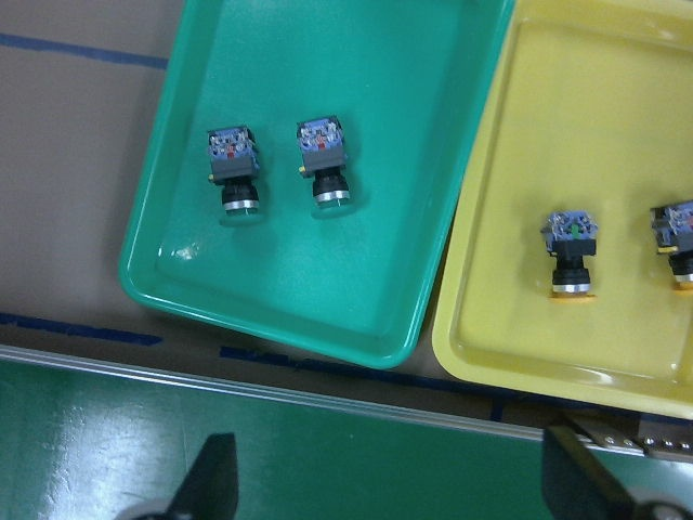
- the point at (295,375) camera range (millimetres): 440
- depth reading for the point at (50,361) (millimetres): 371
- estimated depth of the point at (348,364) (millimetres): 438
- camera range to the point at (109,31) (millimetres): 418
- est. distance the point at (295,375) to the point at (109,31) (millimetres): 329
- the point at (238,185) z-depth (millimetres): 399
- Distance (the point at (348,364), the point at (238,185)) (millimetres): 177
